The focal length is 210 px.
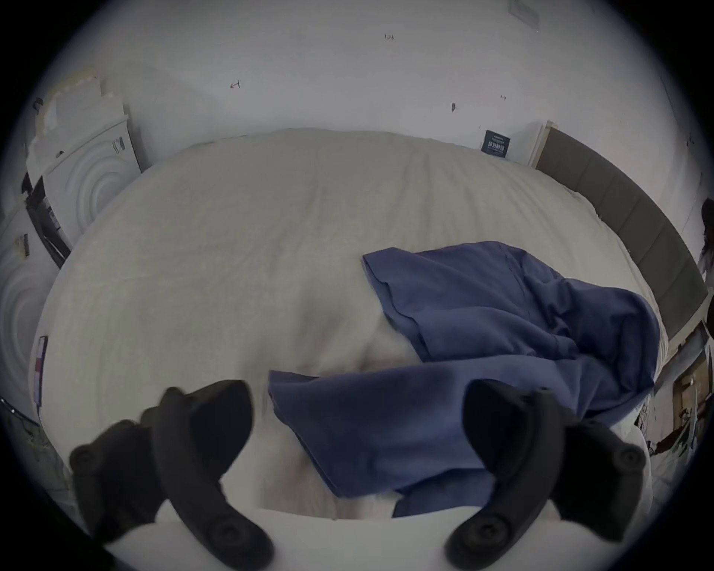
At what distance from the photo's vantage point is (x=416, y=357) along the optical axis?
16.3 centimetres

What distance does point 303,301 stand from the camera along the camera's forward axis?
0.188 metres

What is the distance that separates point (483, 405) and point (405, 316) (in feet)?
0.366

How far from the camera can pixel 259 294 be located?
0.189 metres

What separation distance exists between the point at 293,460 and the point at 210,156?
773mm

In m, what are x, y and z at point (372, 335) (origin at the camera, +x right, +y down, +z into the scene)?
(0.013, 0.041, 0.173)

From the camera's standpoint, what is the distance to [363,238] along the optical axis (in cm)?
24.6

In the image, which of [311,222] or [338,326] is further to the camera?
[311,222]

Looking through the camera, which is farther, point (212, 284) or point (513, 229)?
point (513, 229)

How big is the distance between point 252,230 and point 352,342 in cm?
19.3

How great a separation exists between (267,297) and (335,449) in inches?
5.59

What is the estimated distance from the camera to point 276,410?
12.8 cm

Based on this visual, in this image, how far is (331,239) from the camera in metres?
0.241

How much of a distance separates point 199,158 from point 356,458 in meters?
0.835

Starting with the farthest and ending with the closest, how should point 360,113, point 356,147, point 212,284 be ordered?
point 360,113, point 356,147, point 212,284

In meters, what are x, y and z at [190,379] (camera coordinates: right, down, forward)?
(-0.142, 0.079, 0.132)

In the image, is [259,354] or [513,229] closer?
[259,354]

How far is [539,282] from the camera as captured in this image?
21.7cm

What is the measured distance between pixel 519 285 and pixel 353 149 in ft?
1.604

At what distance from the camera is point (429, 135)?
0.801m

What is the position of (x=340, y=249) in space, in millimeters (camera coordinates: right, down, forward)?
(-19, -41, 232)

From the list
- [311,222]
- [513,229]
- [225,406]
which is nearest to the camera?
[225,406]

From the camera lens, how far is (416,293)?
0.192 m
